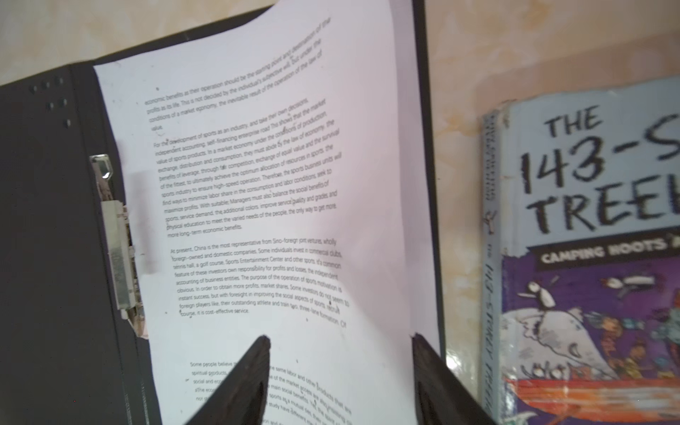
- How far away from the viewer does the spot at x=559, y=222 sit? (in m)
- 0.107 meters
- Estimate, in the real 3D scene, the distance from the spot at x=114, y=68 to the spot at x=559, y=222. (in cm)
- 28.8 centimeters
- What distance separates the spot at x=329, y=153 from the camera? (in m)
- 0.145 meters
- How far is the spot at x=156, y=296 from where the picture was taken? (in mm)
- 180 millimeters
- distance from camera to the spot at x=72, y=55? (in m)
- 0.182 meters
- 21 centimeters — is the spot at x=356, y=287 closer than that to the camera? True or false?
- True
